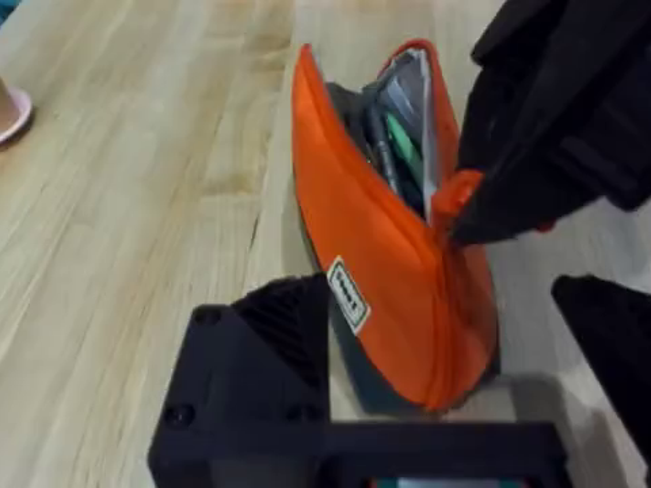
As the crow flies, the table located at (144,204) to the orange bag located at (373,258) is 0.210 m.
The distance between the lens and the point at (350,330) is 0.274 m.
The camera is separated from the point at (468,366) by 0.220 m.
